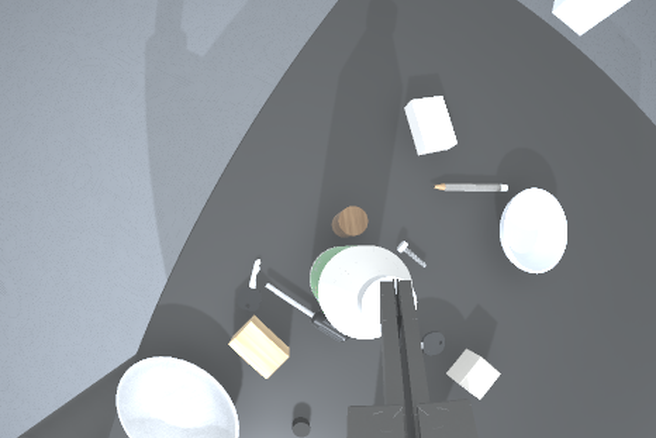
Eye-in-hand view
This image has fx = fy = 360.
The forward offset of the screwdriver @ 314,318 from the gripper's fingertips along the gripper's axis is 125 mm.
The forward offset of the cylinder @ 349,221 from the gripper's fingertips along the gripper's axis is 152 mm.
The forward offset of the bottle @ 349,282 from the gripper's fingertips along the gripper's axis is 50 mm.
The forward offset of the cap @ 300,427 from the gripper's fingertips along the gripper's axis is 57 mm.
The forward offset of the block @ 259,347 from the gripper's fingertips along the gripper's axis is 89 mm.
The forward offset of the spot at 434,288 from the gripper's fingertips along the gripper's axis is 172 mm.
